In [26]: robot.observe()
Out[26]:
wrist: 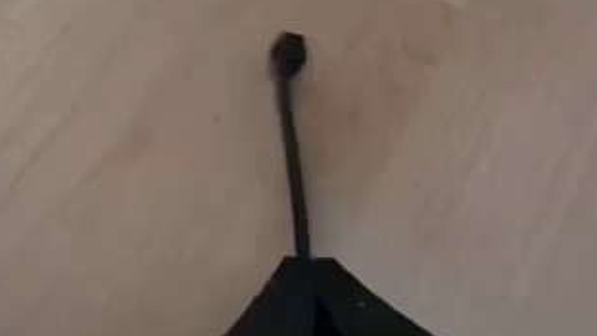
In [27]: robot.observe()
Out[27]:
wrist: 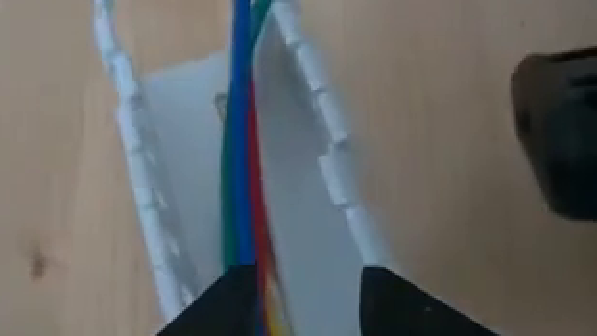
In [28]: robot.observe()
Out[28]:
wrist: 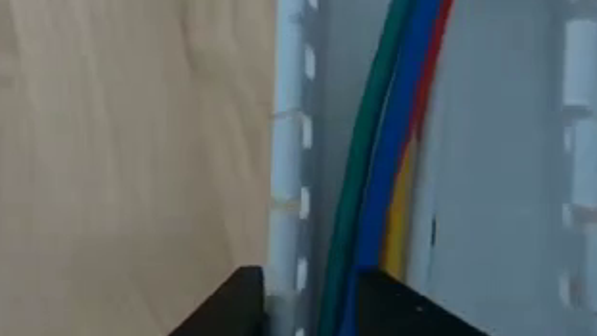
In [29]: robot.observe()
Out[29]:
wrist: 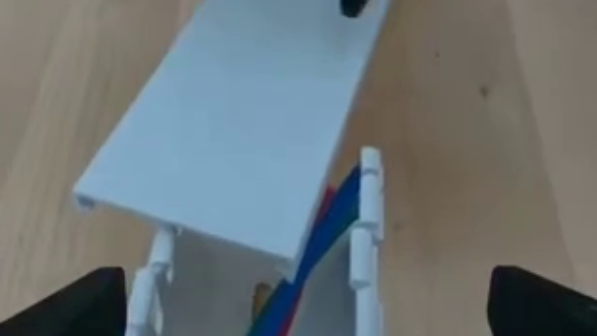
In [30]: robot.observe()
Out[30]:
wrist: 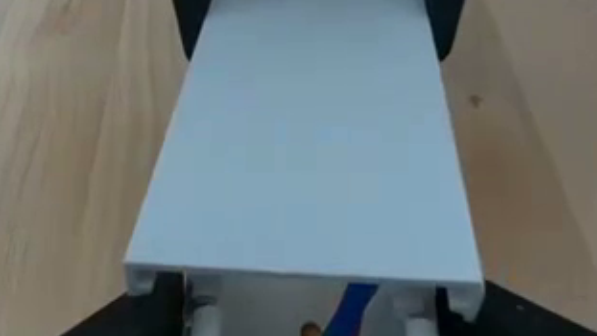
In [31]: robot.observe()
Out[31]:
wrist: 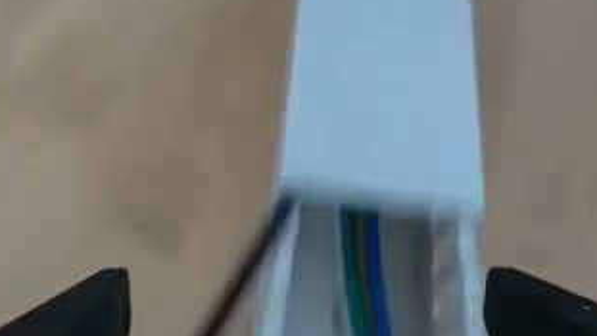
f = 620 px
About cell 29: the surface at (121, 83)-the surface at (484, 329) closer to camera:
The surface at (484, 329)
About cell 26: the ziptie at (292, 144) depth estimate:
10.9 cm
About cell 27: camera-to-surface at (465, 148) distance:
18.5 cm
